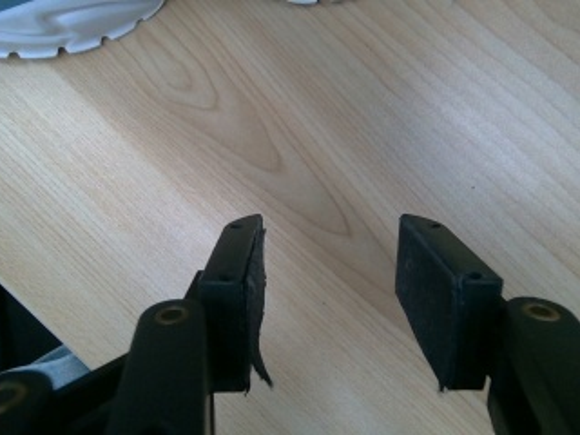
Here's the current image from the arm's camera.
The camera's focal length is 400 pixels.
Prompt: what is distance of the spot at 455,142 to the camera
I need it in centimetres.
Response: 16.2 cm.

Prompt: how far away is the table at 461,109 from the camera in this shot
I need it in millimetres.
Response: 162 mm or so.

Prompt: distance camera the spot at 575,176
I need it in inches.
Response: 6.3 in.

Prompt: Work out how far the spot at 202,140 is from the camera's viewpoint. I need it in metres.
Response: About 0.165 m.

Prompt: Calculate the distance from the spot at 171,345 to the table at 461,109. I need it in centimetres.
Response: It's about 14.9 cm.

